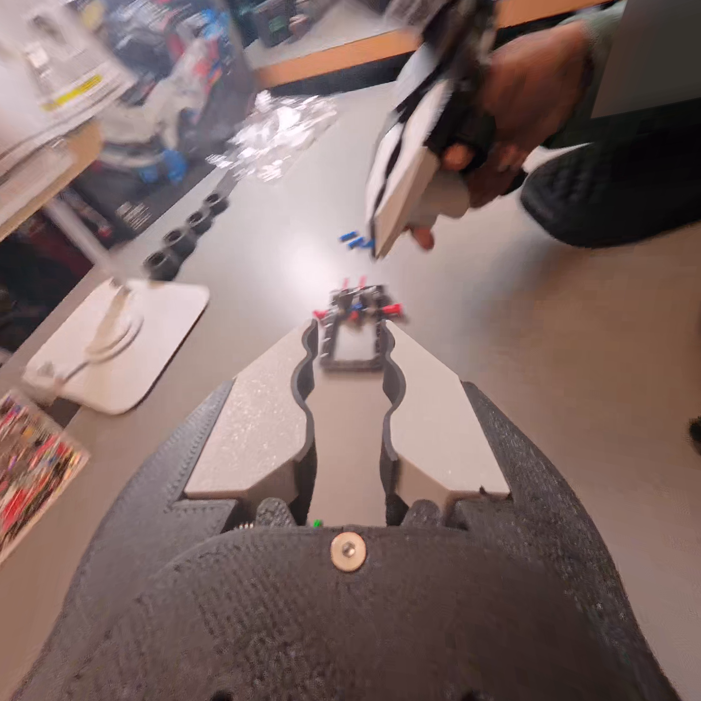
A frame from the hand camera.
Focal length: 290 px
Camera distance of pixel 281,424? Approximately 7.9 centimetres
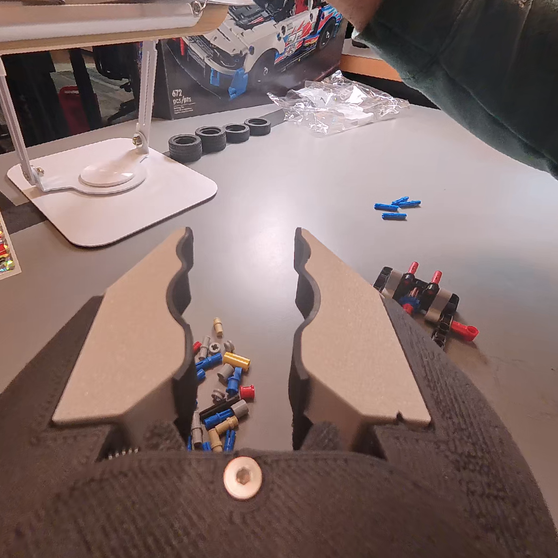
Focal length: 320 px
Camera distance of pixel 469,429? Approximately 6.7 centimetres
